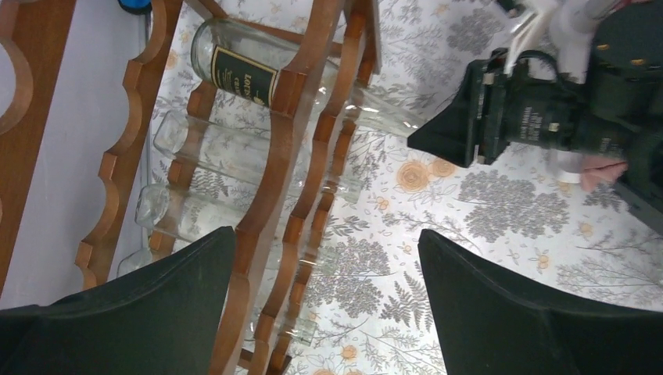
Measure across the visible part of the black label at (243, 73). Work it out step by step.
True span ≈ 4.4 cm
Edges: (235, 94), (249, 59)
Span in the image = √((249 - 235)² + (94 - 59)²) = 38 px
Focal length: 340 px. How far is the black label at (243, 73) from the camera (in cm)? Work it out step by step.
Distance from the camera = focal length × true span / span in the image = 340 × 4.4 / 38 = 39.4 cm
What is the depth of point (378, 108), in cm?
44.2
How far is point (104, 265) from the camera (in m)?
0.364
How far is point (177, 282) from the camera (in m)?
0.093
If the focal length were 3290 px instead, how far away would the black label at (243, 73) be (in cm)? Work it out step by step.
Distance from the camera = focal length × true span / span in the image = 3290 × 4.4 / 38 = 380.9 cm
